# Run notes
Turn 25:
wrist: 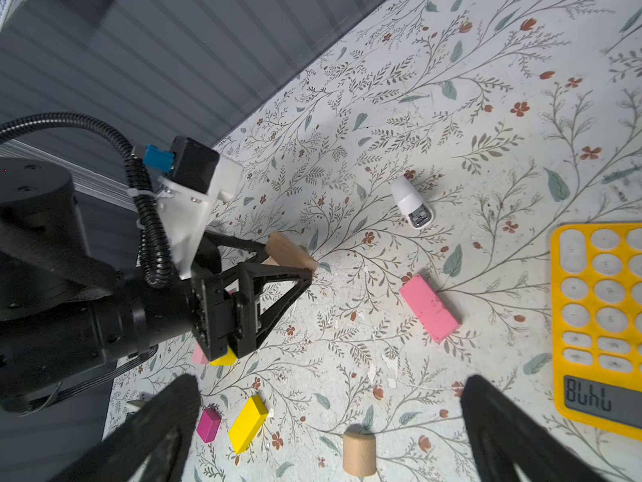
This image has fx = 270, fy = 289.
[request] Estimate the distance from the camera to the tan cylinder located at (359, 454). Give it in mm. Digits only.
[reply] 268
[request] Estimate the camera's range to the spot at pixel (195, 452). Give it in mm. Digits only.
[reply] 428
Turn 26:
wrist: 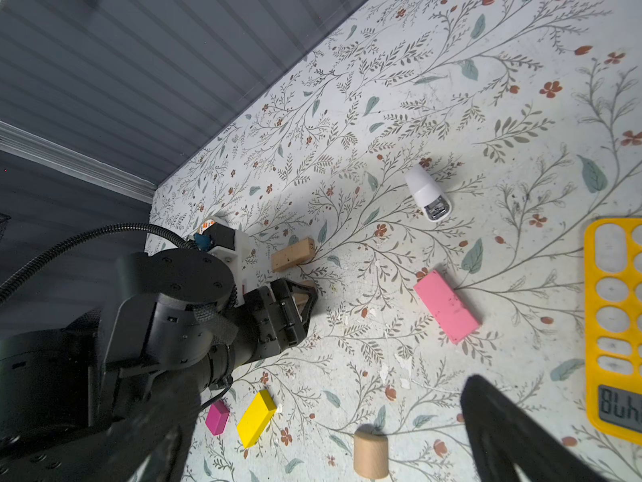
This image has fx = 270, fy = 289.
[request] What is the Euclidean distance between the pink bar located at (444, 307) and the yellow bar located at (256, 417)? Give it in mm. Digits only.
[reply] 275
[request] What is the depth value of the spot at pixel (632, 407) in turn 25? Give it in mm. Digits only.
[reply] 171
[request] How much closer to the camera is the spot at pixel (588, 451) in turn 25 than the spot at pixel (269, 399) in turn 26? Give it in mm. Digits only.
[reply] 179
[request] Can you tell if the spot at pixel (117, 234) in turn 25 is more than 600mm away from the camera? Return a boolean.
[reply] true
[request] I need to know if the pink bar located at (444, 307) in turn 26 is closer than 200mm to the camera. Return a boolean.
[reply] false
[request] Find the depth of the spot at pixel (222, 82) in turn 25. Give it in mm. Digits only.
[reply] 599
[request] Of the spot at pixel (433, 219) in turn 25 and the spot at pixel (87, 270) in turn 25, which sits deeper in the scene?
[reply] spot at pixel (433, 219) in turn 25
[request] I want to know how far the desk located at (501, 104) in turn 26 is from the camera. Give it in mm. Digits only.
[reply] 274
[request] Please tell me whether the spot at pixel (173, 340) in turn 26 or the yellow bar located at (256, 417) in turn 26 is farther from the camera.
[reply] yellow bar located at (256, 417) in turn 26
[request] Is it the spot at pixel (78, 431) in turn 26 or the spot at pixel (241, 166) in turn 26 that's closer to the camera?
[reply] spot at pixel (78, 431) in turn 26
